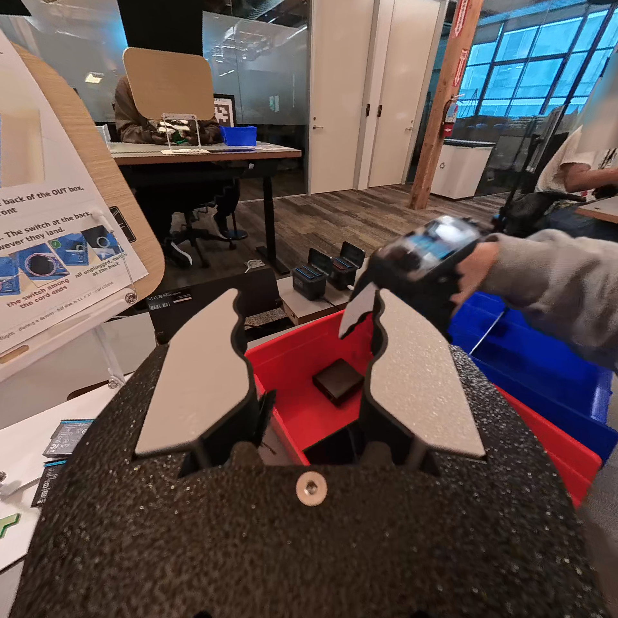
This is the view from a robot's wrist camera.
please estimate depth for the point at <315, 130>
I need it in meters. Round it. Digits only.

3.8

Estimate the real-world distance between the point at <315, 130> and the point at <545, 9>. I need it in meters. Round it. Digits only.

3.4

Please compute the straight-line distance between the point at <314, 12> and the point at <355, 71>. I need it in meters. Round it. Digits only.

0.9

